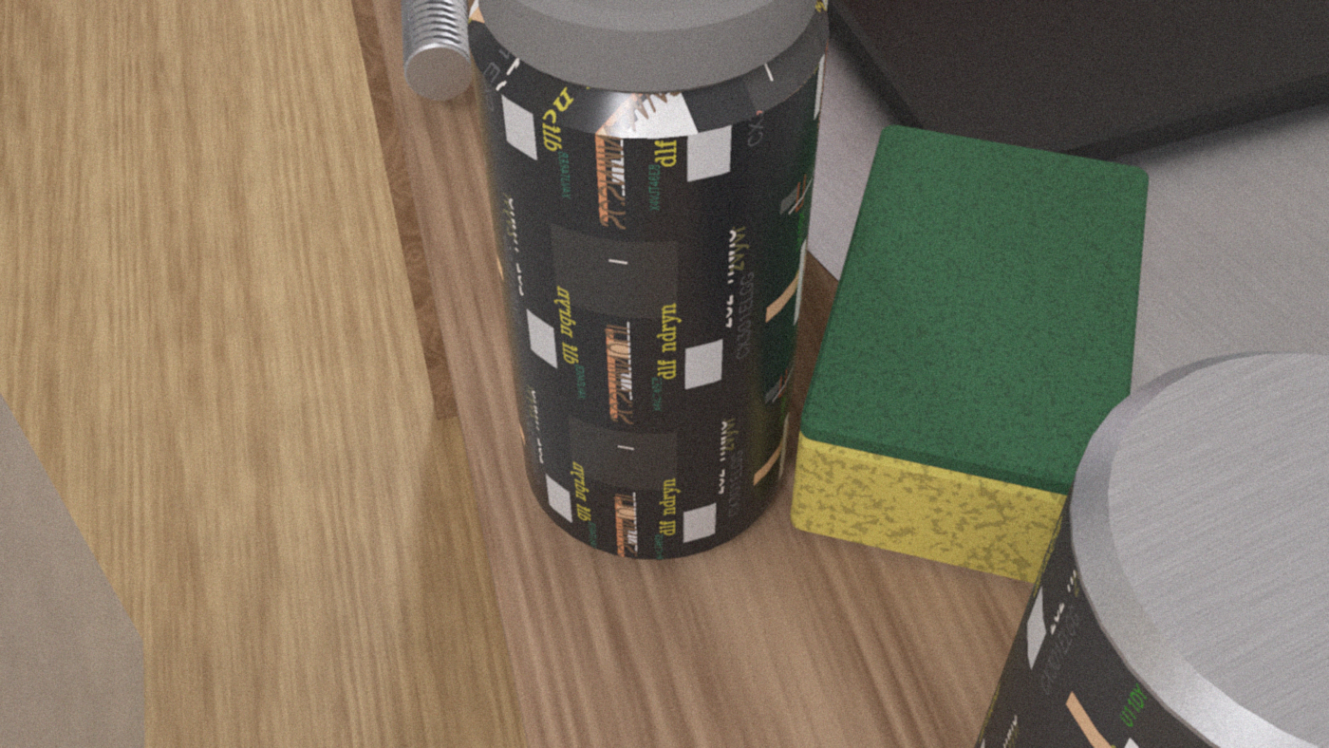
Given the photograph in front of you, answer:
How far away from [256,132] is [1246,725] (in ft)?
4.537

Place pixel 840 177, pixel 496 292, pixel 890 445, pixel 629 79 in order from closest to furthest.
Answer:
1. pixel 629 79
2. pixel 890 445
3. pixel 496 292
4. pixel 840 177

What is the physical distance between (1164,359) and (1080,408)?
7.4cm

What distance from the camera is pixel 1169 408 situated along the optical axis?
199 millimetres

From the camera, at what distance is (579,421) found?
0.275 m

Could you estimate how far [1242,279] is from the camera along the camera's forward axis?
0.369 meters

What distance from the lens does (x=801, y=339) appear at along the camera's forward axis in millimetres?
356

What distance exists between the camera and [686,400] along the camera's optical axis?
0.265 metres

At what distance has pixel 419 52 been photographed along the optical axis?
382mm

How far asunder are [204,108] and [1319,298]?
129.6 cm

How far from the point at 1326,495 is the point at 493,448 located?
0.195m

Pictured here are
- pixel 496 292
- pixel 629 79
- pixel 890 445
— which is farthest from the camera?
pixel 496 292

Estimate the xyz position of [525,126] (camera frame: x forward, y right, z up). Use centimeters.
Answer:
(22.3, -2.2, 4.0)

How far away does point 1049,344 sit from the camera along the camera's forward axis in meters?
0.301

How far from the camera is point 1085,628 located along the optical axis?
187mm

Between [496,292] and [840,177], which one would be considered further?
[840,177]

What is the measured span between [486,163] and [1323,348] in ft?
0.744

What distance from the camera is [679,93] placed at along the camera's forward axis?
0.707ft

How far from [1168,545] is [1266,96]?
263 mm

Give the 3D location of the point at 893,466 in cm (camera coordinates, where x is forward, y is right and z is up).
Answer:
(28.9, 4.8, -1.9)

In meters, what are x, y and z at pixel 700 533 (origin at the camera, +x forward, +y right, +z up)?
(0.301, 0.008, -0.035)

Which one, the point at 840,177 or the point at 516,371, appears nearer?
the point at 516,371

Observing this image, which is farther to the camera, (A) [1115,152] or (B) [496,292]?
(A) [1115,152]
